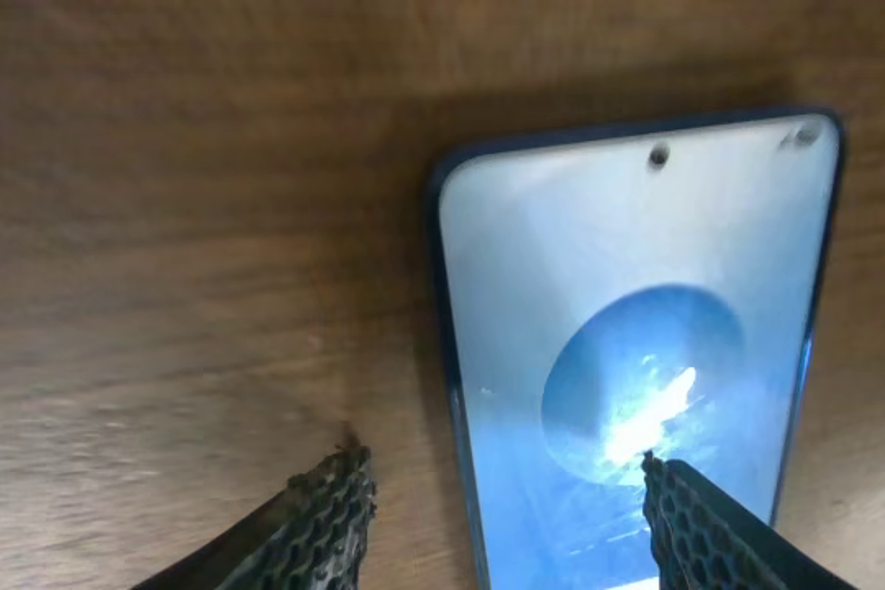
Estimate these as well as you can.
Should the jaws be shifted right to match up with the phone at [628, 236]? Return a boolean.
True
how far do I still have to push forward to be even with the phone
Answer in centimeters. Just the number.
1.5
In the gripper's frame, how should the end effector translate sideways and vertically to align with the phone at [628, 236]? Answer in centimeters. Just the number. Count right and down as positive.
1.9, -4.2
